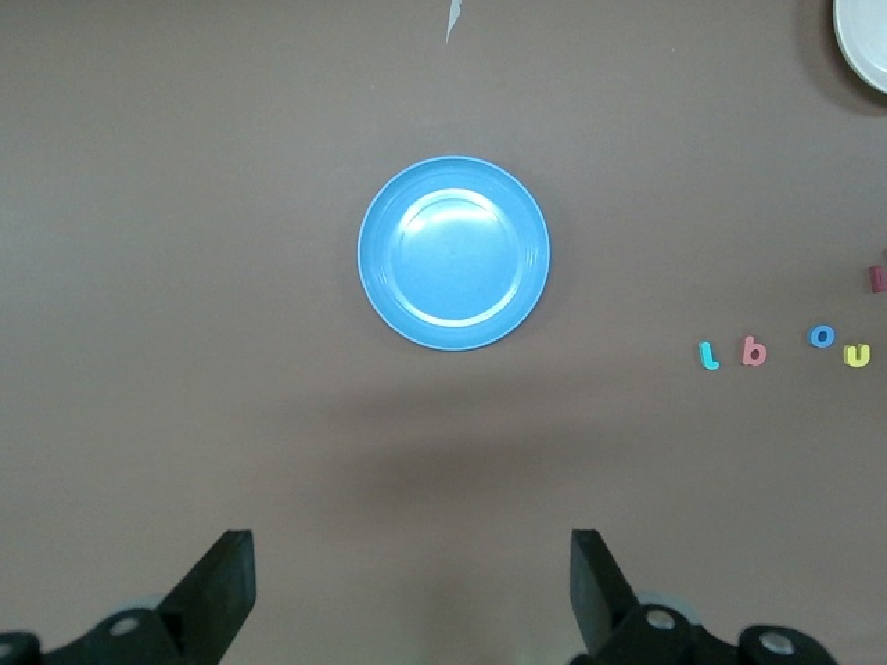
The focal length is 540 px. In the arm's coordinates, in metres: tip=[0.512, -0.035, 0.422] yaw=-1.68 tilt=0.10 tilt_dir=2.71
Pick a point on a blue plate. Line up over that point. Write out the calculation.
Blue plate: at (455, 252)
Going straight down, the gripper lands at: (450, 326)
Offset right in the picture ≈ 0.007 m
Offset up in the picture ≈ 0.078 m
Picture right, in the arm's axes = (cos(yaw), sin(yaw)) = (cos(-1.68), sin(-1.68)) = (-0.109, -0.994)
Picture up, in the arm's axes = (-sin(yaw), cos(yaw)) = (0.994, -0.109)
Move = offset right × picture right + offset up × picture up = 0.007 × (-0.109, -0.994) + 0.078 × (0.994, -0.109) = (0.077, -0.015) m
Goal = tip + move = (0.512, -0.035) + (0.077, -0.015) = (0.589, -0.050) m
Distance to move = √(0.077² + (-0.015)²) = 0.078 m
Lined up before the move (within 0.02 m)? 0.078 ≥ 0.02, so no
